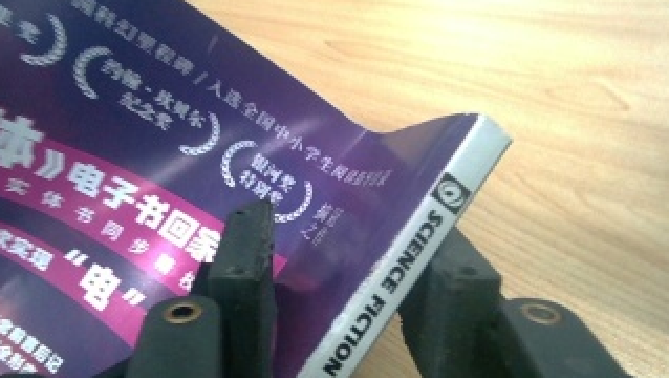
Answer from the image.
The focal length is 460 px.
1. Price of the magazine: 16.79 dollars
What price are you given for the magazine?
The magazine's price is 16.79 dollars.
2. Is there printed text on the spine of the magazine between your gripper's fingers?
Yes, there is printed text on the spine.
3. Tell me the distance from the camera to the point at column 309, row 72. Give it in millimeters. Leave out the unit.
259
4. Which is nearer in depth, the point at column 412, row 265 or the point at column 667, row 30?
point at column 412, row 265
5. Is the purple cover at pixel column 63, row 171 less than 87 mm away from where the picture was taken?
No
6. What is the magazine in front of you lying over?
A wooden surface
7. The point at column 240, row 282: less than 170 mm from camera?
Yes
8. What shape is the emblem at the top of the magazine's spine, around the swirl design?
Roughly square
